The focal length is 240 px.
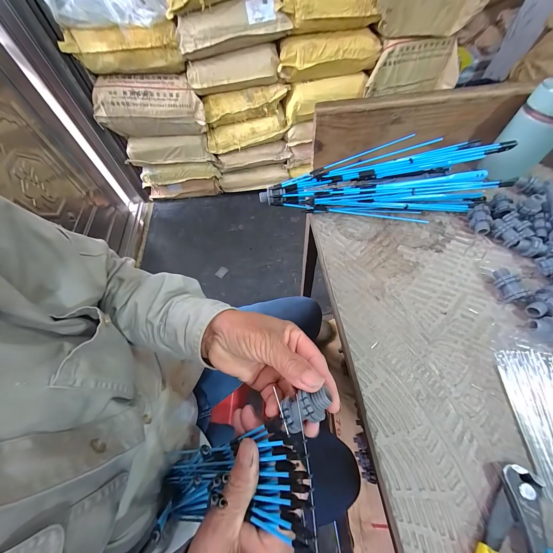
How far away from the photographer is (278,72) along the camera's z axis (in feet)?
3.39

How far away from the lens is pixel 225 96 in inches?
43.24

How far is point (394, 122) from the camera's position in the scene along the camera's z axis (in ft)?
1.11

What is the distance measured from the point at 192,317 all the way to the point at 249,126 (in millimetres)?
1233

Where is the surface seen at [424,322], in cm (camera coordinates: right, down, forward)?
(16.6, 5.1, 26.9)

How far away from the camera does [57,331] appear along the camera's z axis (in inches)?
7.81

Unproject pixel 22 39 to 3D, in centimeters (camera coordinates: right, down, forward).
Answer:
(-84.6, -79.1, 80.0)

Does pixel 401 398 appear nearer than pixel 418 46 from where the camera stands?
Yes

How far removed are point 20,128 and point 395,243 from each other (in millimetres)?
1247

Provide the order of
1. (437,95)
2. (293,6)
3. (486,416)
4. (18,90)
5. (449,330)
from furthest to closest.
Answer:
1. (293,6)
2. (18,90)
3. (437,95)
4. (449,330)
5. (486,416)

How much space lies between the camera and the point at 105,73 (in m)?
0.94

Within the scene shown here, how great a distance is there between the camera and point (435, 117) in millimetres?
340

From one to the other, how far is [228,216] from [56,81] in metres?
0.82

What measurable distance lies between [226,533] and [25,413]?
0.15m

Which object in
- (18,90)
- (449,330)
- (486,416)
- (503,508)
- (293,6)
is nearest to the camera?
(503,508)

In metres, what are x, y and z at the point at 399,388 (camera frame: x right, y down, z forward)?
(0.121, 0.110, 0.236)

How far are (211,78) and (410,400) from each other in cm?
129.6

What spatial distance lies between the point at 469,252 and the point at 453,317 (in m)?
0.10

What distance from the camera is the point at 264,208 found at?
53.45 inches

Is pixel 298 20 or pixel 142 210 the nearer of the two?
pixel 298 20

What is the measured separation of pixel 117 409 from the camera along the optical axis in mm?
230

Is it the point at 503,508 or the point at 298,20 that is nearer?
the point at 503,508

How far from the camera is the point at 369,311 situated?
10.90 inches
